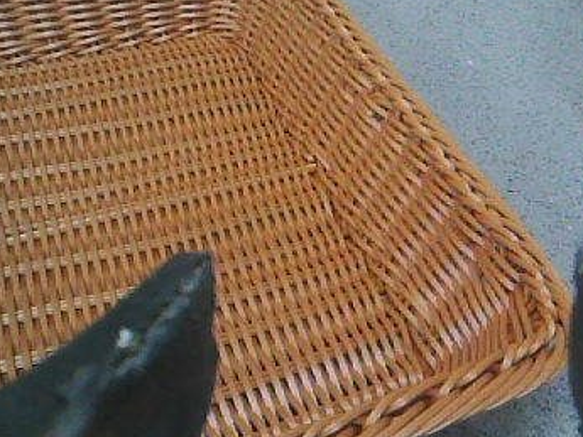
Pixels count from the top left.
How far is the brown basket at 83,108 in front of your fingers, counting only the direction they point (cm)? A rough figure will do. Leave out the unit. 30
What side-to-side motion aligns the claw with the brown basket at 83,108 (cm)? A rough figure will do. left by 15
